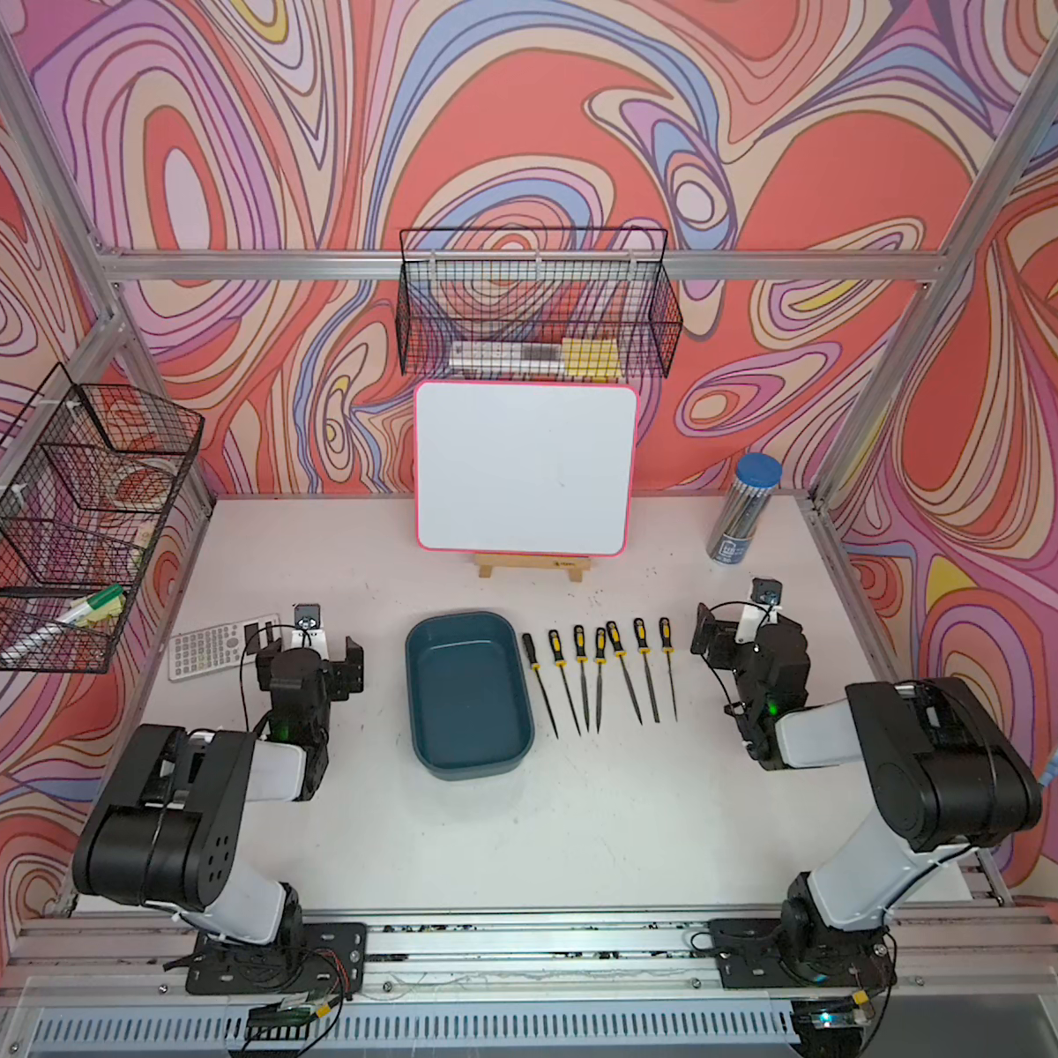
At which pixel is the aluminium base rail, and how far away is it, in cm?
(432, 982), 73.8 cm
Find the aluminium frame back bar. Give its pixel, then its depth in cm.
(912, 266), 91.2 cm
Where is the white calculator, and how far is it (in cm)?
(202, 650), 99.9 cm
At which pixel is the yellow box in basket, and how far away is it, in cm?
(584, 361), 83.8 cm
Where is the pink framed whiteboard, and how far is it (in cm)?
(502, 466), 102.6 cm
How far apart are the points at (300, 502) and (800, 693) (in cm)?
92.0
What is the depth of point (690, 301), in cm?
98.4
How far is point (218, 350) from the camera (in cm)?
102.9
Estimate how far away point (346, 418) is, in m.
1.132
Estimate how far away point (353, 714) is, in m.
0.947
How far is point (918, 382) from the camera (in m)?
1.000
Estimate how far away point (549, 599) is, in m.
1.071
